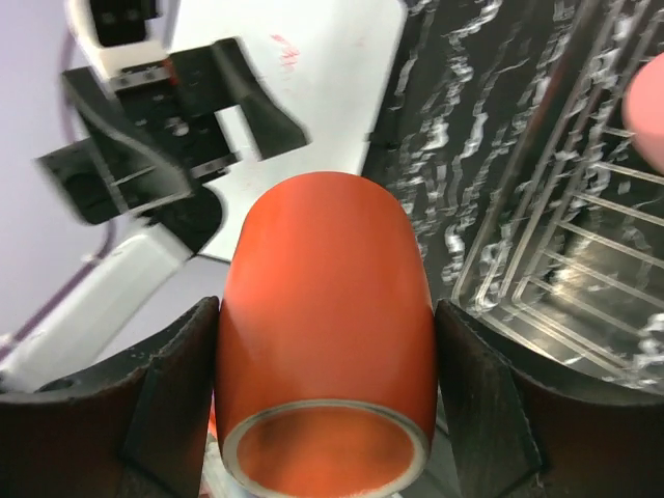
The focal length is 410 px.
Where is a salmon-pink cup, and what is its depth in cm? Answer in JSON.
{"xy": [326, 384], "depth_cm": 9.7}
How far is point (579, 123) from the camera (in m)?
0.394
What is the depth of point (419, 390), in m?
0.108
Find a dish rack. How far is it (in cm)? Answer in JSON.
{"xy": [563, 270], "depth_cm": 40.1}
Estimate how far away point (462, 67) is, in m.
0.494
